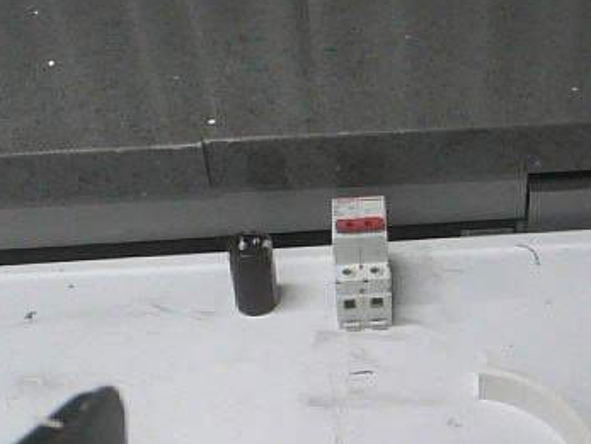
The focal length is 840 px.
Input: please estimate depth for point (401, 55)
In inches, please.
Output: around 26.2 inches
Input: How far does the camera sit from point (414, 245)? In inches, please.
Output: around 24.2 inches
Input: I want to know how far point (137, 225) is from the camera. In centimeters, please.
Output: around 62.5 centimeters
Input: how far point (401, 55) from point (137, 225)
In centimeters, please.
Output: around 24.5 centimeters
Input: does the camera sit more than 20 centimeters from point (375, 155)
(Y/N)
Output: Y
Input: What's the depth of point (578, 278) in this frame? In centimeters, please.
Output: around 56.4 centimeters
